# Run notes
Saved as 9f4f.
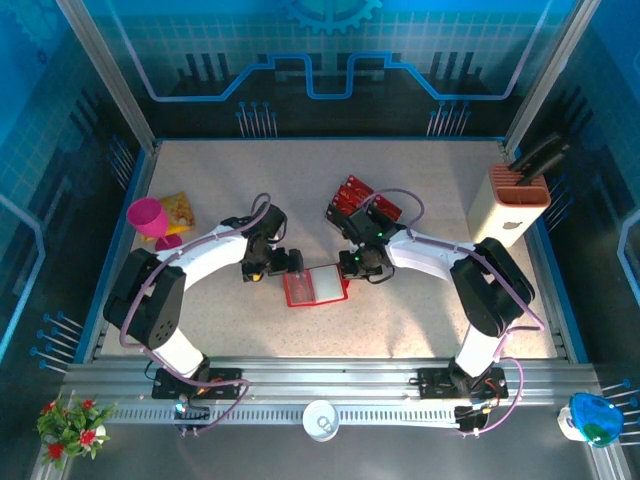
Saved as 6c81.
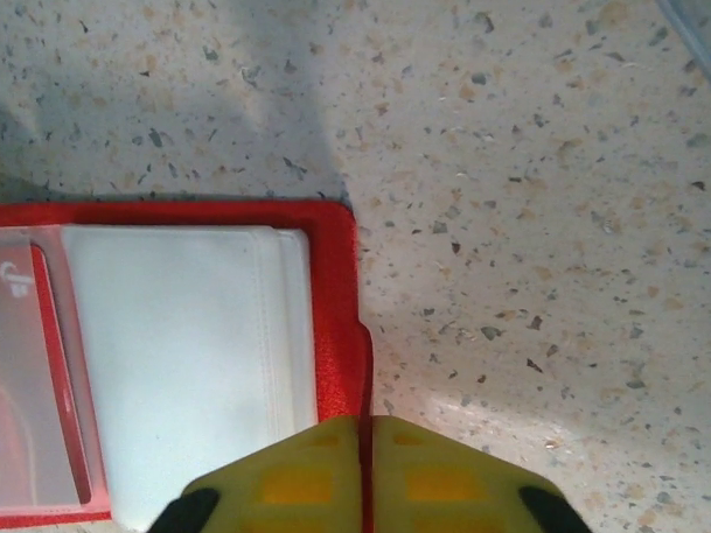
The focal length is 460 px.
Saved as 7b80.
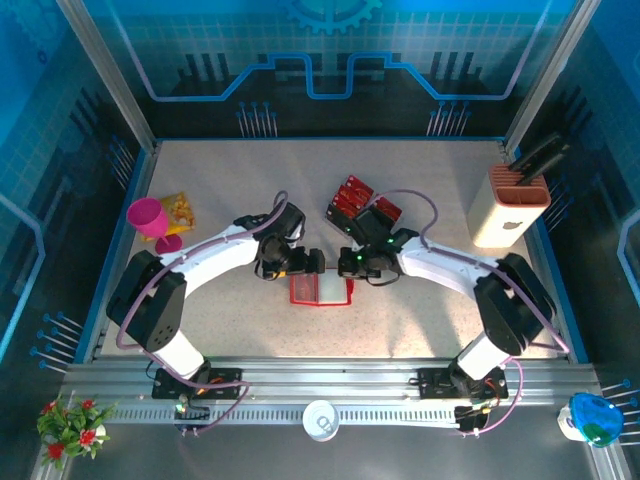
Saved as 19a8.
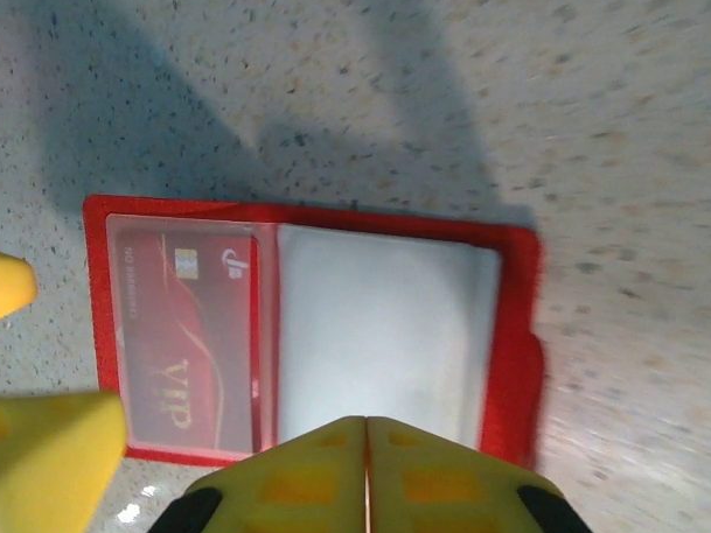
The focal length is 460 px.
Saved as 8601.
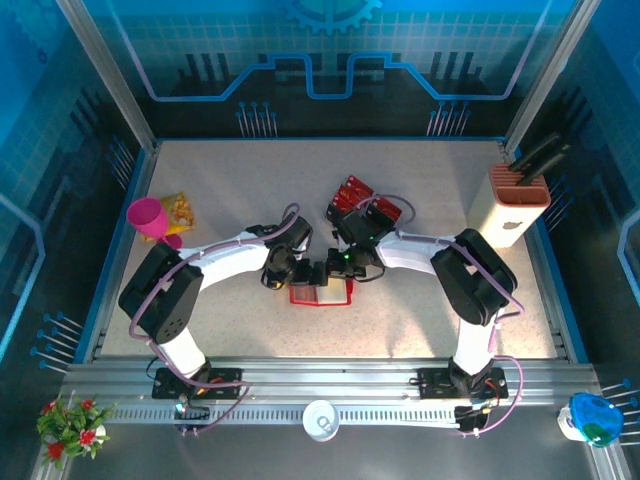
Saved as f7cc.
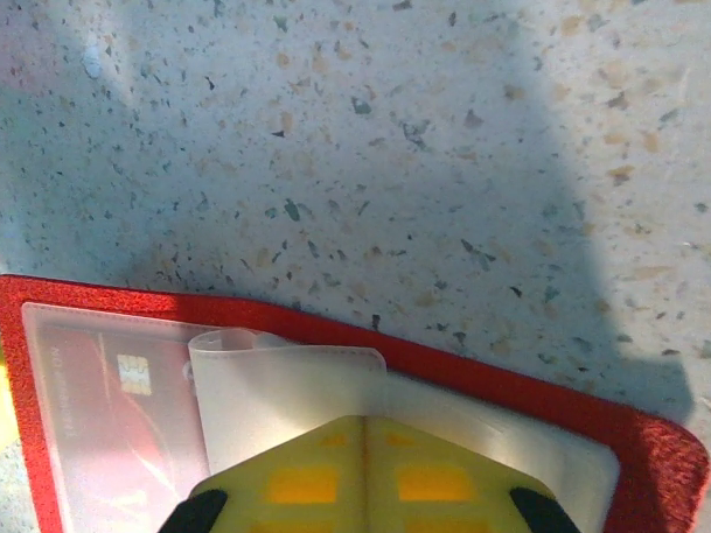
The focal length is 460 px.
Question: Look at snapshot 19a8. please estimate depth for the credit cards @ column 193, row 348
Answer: about 6.7 inches

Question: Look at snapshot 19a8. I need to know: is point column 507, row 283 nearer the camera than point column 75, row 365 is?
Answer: yes

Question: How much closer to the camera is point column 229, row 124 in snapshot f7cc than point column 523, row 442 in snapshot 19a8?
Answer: 1.4 inches

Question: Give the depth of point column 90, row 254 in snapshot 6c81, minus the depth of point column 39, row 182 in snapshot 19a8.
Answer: -4.0 inches

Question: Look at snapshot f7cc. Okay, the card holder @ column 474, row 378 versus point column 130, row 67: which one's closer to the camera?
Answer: the card holder @ column 474, row 378

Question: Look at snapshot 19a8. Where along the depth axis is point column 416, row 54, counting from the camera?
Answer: about 5.2 inches

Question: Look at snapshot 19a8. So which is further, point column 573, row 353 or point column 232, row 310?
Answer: point column 232, row 310

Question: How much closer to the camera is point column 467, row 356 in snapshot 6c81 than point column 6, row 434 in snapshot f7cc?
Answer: 1.3 inches

